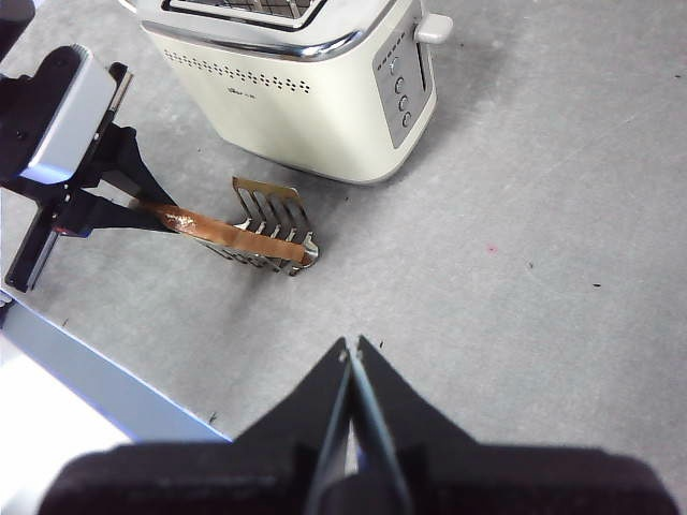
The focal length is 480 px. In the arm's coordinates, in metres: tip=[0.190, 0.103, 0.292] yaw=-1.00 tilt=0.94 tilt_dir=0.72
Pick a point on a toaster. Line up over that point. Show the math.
Toaster: pixel (312, 97)
Going straight down, the gripper lands at: (427, 495)
Gap right in the image ≈ -0.061 m
Gap up in the image ≈ 0.275 m
Image right, in the arm's axes = (cos(yaw), sin(yaw)) = (cos(-1.00), sin(-1.00)) = (0.540, -0.841)
Image up, in the arm's axes = (-sin(yaw), cos(yaw)) = (0.841, 0.540)
Move = gap right · image right + gap up · image up = -0.061 · (0.540, -0.841) + 0.275 · (0.841, 0.540) = (0.198, 0.200) m
Goal = tip + move = (0.190, 0.103) + (0.198, 0.200) = (0.388, 0.303) m
Length of the move = √(0.198² + 0.200²) = 0.281 m
Lined up to begin with (within 0.02 m)? 0.281 ≥ 0.02, so no
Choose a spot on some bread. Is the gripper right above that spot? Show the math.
Bread: pixel (231, 239)
Going straight down, the gripper lands at: (427, 495)
Gap right in the image ≈ -0.130 m
Gap up in the image ≈ 0.167 m
Image right, in the arm's axes = (cos(yaw), sin(yaw)) = (cos(-1.00), sin(-1.00)) = (0.540, -0.841)
Image up, in the arm's axes = (-sin(yaw), cos(yaw)) = (0.841, 0.540)
Move = gap right · image right + gap up · image up = -0.130 · (0.540, -0.841) + 0.167 · (0.841, 0.540) = (0.070, 0.200) m
Goal = tip + move = (0.190, 0.103) + (0.070, 0.200) = (0.260, 0.303) m
Length of the move = √(0.070² + 0.200²) = 0.212 m
Lined up (within 0.02 m)? 0.212 ≥ 0.02, so no
